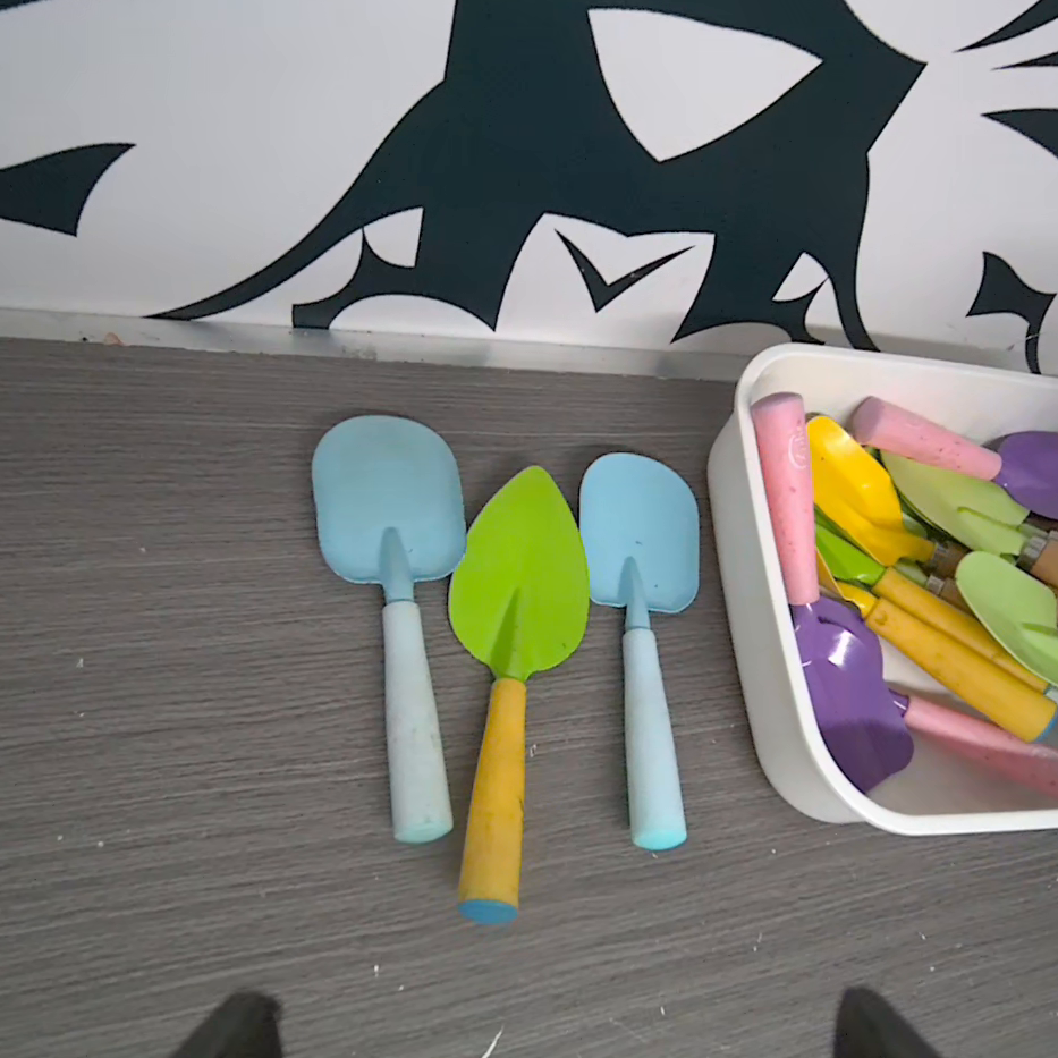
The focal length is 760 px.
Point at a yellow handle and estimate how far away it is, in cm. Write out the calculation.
Pixel: (498, 784)
Endpoints: (486, 923), (505, 679)
Span in pixels = √((505 - 486)² + (923 - 679)²) = 245 px
Real span ≈ 10.3 cm
Distance = focal length × real span / span in pixels = 760 × 10.3 / 245 = 32.0 cm
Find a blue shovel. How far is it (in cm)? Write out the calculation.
Pixel: (384, 467)
Endpoints: (379, 416), (427, 840)
Span in pixels = √((427 - 379)² + (840 - 416)²) = 427 px
Real span ≈ 20.2 cm
Distance = focal length × real span / span in pixels = 760 × 20.2 / 427 = 36.0 cm
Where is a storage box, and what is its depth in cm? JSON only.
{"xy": [785, 736], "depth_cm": 36.4}
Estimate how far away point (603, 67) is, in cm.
34.6
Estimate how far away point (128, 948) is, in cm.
29.7
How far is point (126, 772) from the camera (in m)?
0.318
